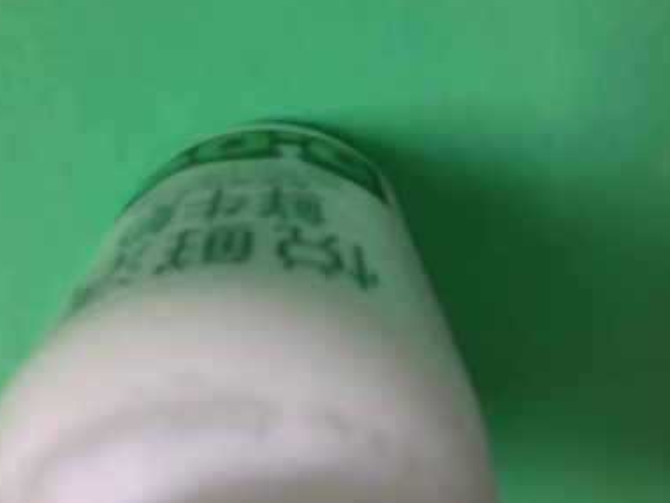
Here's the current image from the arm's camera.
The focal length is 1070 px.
Prompt: What's the camera's distance to the spot at 604,18 (meters)?
Response: 0.209 metres

Prompt: Which is at less depth: the spot at 194,415 or the spot at 67,85?
Response: The spot at 194,415

Prompt: How far would I have to move to get from the spot at 510,262 to the spot at 604,18 in a straight line (meters)?
Response: 0.052 metres

